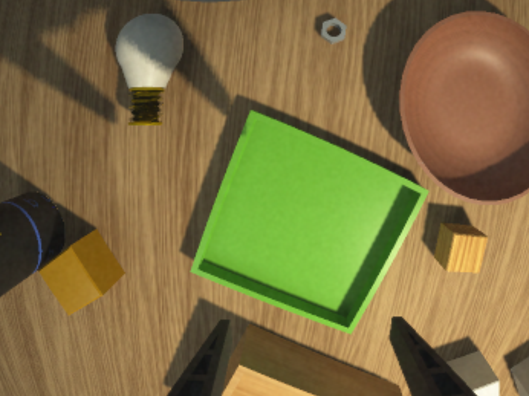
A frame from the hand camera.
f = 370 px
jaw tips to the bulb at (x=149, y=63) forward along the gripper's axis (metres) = 0.105
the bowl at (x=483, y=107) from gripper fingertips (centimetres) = 21.5
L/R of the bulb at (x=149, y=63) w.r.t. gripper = left
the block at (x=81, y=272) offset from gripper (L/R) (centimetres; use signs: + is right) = -16.4
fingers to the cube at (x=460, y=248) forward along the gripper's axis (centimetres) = 10.7
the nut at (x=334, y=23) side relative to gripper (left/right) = right
